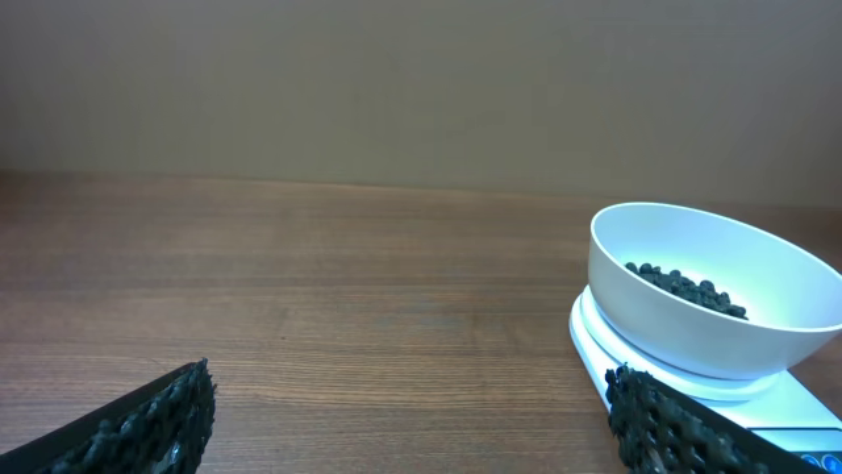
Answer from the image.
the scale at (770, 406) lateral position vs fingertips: 239 millimeters to the right
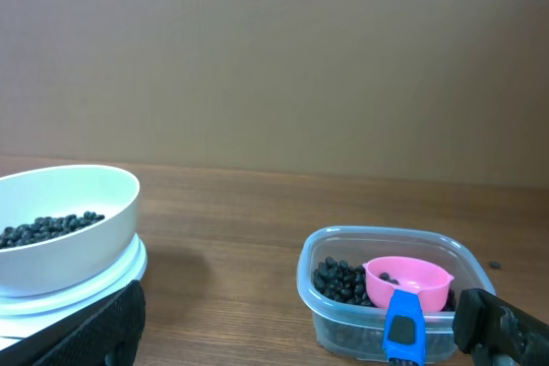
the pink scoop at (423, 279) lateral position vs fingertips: 113 millimeters to the right
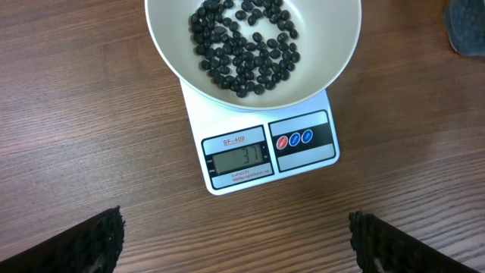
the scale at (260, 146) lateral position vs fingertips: 19 millimeters to the right
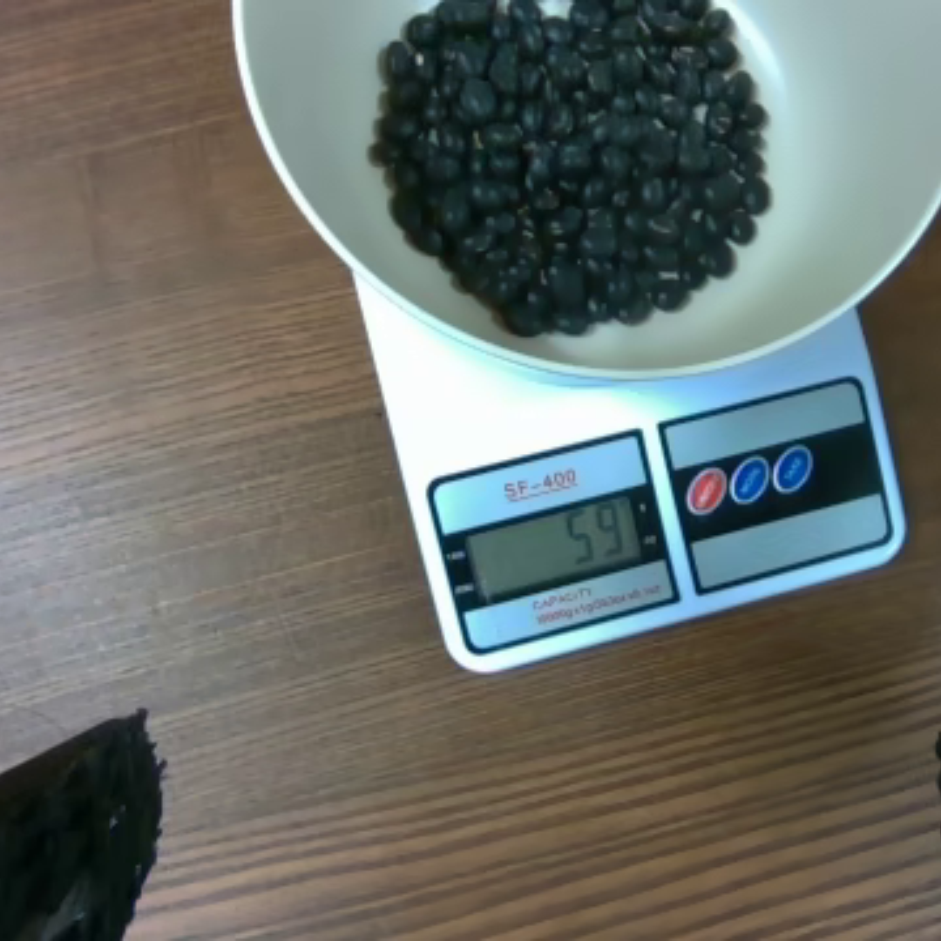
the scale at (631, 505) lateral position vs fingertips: 19 millimeters to the right
